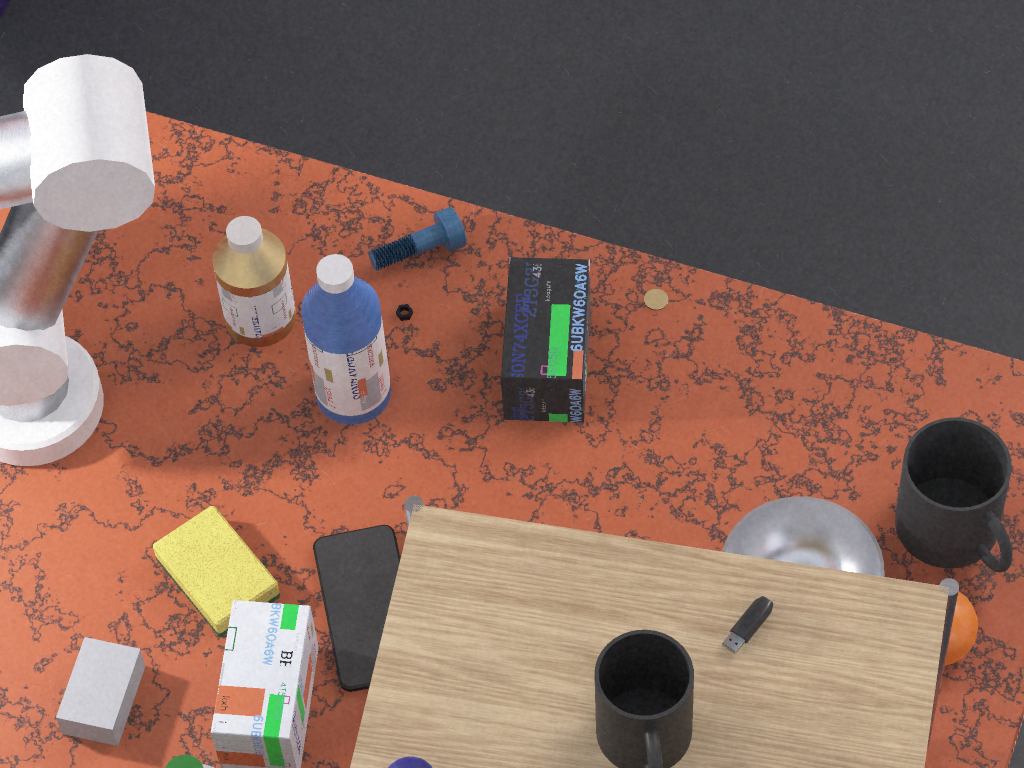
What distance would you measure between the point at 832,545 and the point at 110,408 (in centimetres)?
63.6

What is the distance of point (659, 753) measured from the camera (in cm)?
208.9

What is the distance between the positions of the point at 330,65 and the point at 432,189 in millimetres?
221

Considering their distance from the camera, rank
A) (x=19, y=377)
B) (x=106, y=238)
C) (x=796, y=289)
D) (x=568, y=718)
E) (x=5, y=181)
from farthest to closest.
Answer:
(x=796, y=289) > (x=106, y=238) > (x=19, y=377) > (x=5, y=181) > (x=568, y=718)

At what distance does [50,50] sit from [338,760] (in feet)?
4.745

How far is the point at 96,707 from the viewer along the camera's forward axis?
2474mm

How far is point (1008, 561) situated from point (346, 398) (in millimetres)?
573

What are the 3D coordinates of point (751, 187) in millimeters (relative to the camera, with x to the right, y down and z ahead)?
(276, -227, 3528)

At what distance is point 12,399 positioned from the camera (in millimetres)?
2552

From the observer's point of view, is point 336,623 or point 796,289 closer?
point 336,623

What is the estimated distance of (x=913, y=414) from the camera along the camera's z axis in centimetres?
262.6

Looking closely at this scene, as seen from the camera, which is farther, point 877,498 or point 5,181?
point 877,498

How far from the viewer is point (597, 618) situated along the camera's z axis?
2231mm

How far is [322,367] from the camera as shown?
8.436 feet

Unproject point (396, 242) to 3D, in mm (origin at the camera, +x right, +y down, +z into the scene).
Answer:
(-102, -125, 2705)

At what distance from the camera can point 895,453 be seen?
2.607 meters

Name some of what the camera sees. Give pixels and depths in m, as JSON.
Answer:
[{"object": "phone", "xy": [357, 596], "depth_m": 2.544}, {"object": "bottle", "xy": [254, 284], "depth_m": 2.604}]

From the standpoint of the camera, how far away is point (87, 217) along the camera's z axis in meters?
2.352
